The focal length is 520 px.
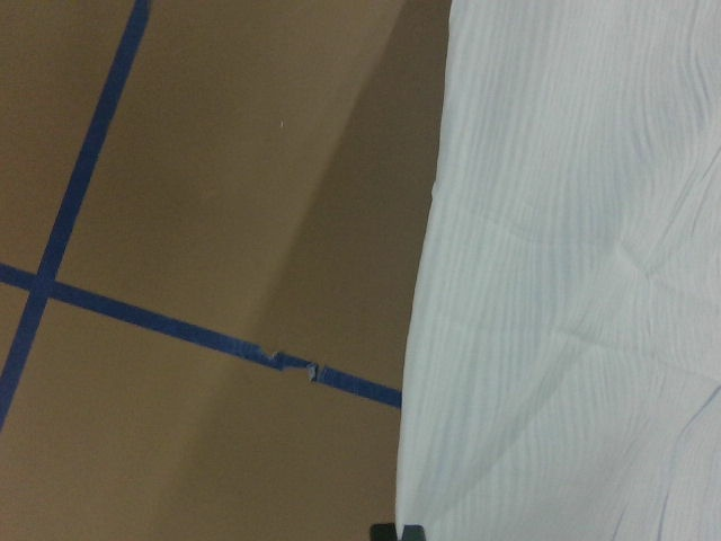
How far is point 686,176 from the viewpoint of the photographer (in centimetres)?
29.8

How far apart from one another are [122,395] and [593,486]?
0.275 metres

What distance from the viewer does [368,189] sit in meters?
0.305

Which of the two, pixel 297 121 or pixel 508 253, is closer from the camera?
pixel 508 253

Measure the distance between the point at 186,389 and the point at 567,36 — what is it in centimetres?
28.5

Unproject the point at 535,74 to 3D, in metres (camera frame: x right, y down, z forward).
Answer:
(0.087, -0.099, 0.262)

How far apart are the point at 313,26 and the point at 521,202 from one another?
15.0 centimetres

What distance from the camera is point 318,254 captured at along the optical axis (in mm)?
307

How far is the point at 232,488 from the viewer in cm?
32.0

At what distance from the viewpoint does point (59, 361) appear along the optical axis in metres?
0.301

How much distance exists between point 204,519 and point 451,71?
0.293m

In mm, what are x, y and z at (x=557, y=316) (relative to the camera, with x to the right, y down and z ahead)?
(103, 22, 275)

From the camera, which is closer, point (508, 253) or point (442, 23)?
point (508, 253)

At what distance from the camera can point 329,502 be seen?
1.072 feet

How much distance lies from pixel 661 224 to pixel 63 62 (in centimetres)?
34.5

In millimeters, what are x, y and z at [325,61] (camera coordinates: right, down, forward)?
(-20, -119, 295)

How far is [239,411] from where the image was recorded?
0.315m

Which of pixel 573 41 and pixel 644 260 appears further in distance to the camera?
pixel 644 260

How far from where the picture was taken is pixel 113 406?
0.307 metres

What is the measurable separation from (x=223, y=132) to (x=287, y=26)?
0.225 ft

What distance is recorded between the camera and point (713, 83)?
30.0cm
